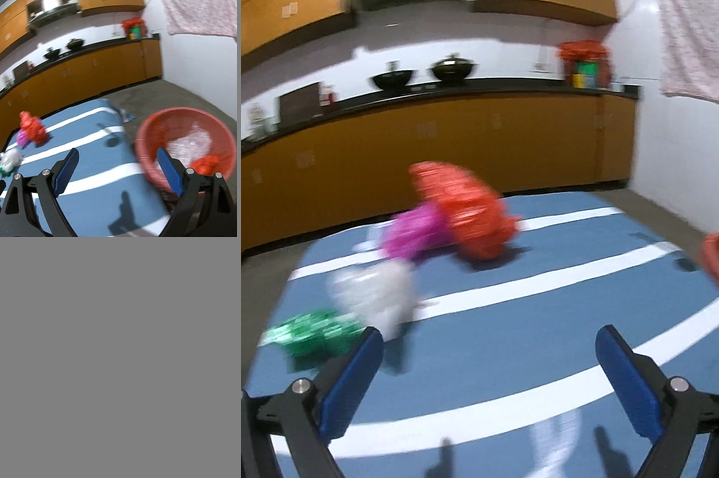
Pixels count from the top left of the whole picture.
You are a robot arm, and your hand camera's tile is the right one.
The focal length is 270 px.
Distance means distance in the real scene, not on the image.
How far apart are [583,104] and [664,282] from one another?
5.429ft

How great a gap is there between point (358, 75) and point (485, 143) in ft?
3.730

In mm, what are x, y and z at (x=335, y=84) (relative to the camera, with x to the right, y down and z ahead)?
(-1090, -1178, 1557)

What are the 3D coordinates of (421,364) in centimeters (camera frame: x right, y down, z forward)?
(-4.9, 10.3, 20.2)

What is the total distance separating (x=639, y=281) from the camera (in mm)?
264

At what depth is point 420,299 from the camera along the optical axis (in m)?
0.274

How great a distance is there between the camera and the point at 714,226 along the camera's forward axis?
1.168 meters

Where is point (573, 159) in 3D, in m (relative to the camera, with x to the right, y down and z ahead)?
(0.635, -0.556, 1.713)

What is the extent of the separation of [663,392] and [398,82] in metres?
1.802

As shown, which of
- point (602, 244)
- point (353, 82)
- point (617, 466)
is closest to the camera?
point (617, 466)

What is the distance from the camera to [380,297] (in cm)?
20.3

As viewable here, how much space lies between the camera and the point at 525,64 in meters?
1.819

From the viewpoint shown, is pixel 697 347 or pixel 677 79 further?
pixel 677 79

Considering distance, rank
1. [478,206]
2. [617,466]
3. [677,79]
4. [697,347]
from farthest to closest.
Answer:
[677,79] > [478,206] > [697,347] > [617,466]

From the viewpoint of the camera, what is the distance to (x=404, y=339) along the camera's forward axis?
0.226 metres

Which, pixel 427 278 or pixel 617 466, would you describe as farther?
pixel 427 278

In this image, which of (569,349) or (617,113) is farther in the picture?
(617,113)

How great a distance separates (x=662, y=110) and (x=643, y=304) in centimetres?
184.4

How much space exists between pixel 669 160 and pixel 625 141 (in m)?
0.382

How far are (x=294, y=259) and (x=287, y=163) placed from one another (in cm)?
59.3

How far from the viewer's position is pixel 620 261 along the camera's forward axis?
30.1 centimetres

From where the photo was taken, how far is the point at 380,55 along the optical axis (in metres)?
1.556

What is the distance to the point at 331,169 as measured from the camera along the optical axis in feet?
4.555
